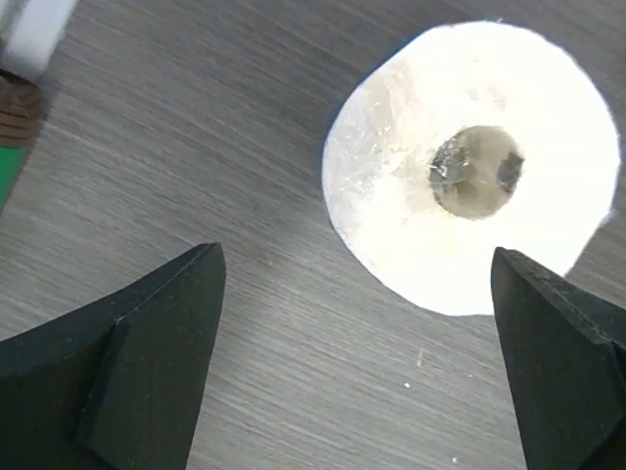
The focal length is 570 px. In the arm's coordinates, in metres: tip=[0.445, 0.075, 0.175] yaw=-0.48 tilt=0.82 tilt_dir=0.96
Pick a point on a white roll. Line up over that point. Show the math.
White roll: pixel (471, 159)
Spot straight below the gripper: (335, 230)
Error right in the image ≈ 0.050 m
Error up in the image ≈ 0.025 m
Image right, in the arm's axes = (cos(yaw), sin(yaw)) = (cos(-0.48), sin(-0.48)) = (0.887, -0.462)
Image up, in the arm's axes = (-sin(yaw), cos(yaw)) = (0.462, 0.887)
Move = error right · image right + error up · image up = 0.050 · (0.887, -0.462) + 0.025 · (0.462, 0.887) = (0.056, -0.001) m
Goal = tip + move = (0.445, 0.075) + (0.056, -0.001) = (0.501, 0.074) m
Length of the move = √(0.056² + (-0.001)²) = 0.056 m
Lined up before moving (within 0.02 m)? 0.056 ≥ 0.02, so no
